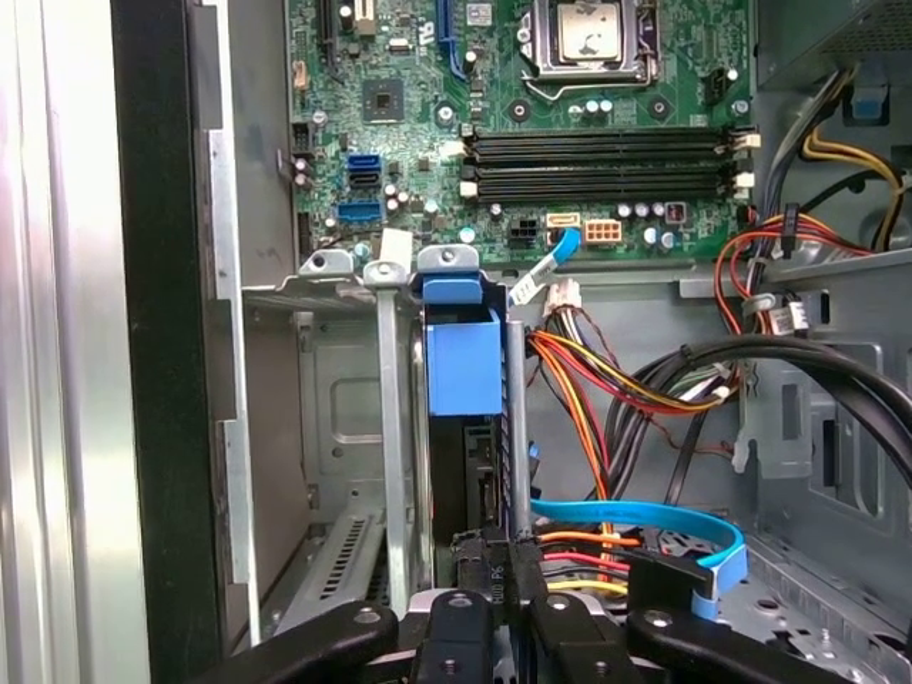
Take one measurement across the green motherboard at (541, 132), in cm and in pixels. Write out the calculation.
True size: about 23.9 cm
Opposite edges: (292, 132), (750, 132)
Apparent size = 750 - 292 = 458 px
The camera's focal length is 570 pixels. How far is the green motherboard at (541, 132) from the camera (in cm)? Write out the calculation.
Distance from the camera = focal length * true size / apparent size = 570 * 23.9 / 458 = 29.7 cm
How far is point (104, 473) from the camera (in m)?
0.319
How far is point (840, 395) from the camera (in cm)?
21.7
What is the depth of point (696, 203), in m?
0.305
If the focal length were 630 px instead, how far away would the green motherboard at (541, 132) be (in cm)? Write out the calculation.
Distance from the camera = focal length * true size / apparent size = 630 * 23.9 / 458 = 32.9 cm
